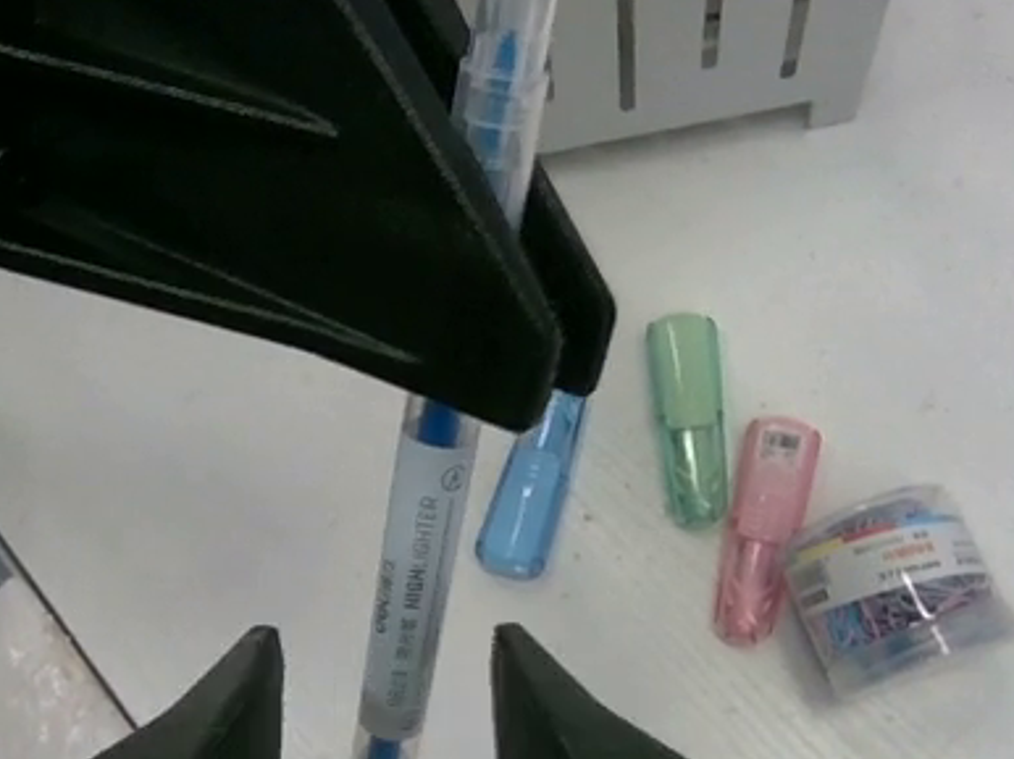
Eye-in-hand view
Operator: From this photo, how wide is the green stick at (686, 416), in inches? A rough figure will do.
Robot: 1 in
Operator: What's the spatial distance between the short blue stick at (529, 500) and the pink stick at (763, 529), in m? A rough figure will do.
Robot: 0.08 m
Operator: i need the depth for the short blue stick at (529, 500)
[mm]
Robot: 391 mm
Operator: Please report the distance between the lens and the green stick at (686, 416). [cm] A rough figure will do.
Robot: 39 cm
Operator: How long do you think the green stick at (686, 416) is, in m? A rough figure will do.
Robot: 0.09 m
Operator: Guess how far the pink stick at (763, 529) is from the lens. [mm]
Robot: 370 mm
